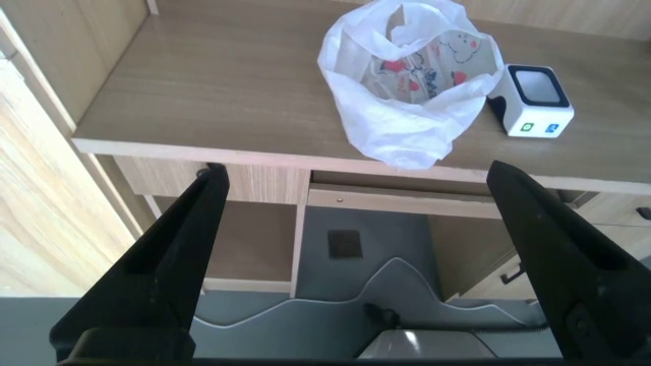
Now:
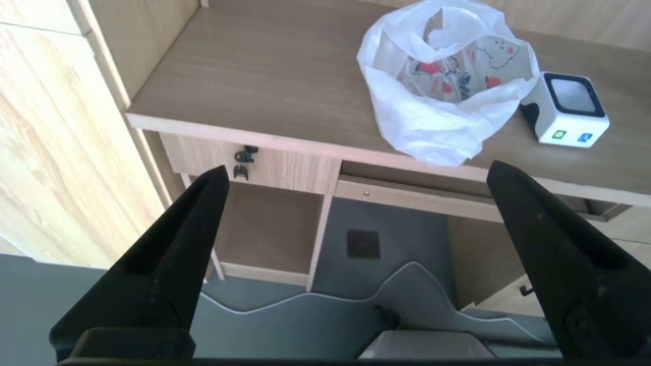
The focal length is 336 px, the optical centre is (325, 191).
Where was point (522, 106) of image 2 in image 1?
[489, 100]
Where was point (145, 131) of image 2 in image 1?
[98, 155]
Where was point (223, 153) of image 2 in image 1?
[185, 171]
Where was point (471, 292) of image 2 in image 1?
[454, 283]
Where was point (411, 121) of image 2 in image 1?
[378, 126]
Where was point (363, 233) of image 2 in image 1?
[344, 232]
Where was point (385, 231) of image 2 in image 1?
[365, 229]
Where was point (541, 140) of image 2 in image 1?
[510, 134]
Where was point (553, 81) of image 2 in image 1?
[518, 73]
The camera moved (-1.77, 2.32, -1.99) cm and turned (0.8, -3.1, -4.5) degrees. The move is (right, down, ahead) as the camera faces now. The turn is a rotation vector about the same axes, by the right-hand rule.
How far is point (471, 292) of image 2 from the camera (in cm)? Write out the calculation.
In image 1: (454, 283)
Lens distortion: small
Without the rotation = (454, 283) rotated by (-0.8, 3.1, 4.5) degrees = (468, 301)
Shift in y = 301 - 292 = 9 px, too small to triangulate
Estimated depth ~ 102.5 cm
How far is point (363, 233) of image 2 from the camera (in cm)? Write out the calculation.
In image 1: (344, 232)
Lens distortion: small
Without the rotation = (344, 232) rotated by (-0.8, 3.1, 4.5) degrees = (359, 239)
Shift in y = 239 - 233 = 6 px, too small to triangulate
Estimated depth ~ 121.0 cm
